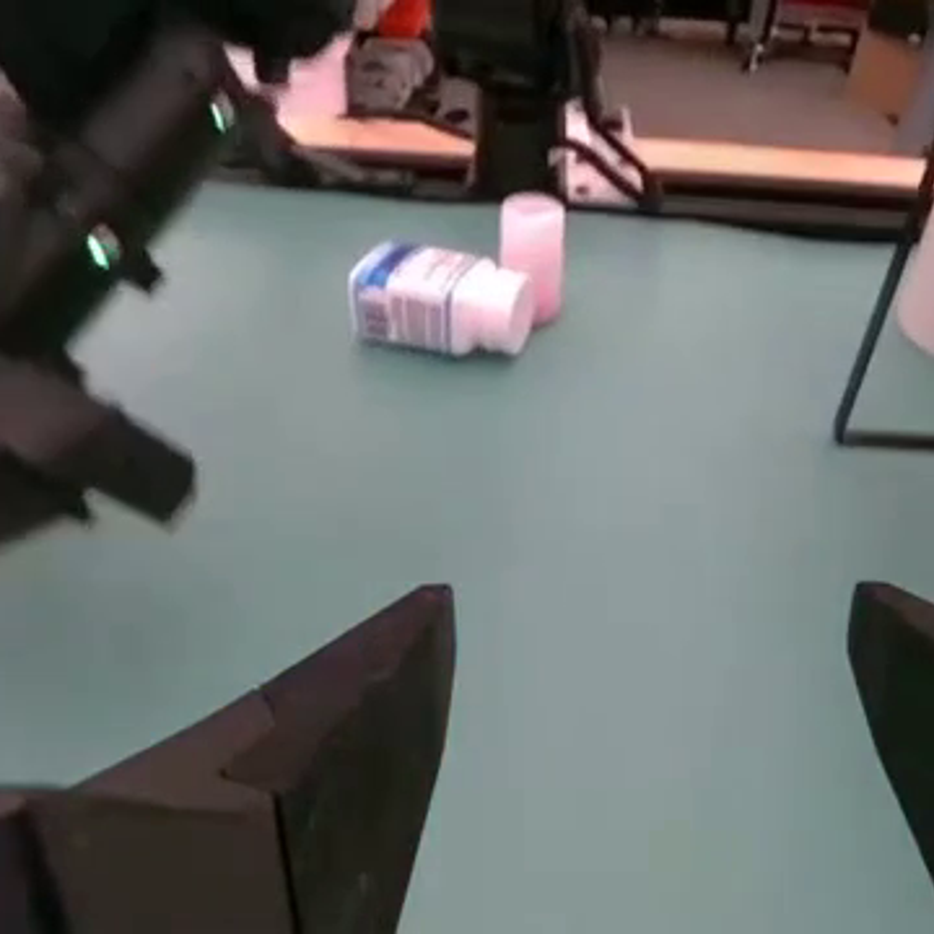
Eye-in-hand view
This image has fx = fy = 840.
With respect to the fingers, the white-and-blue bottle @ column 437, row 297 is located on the left.
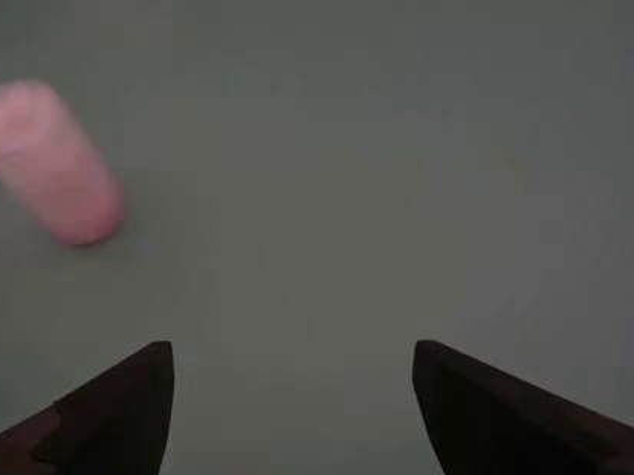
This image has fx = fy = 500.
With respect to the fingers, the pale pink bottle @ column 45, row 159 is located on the left.
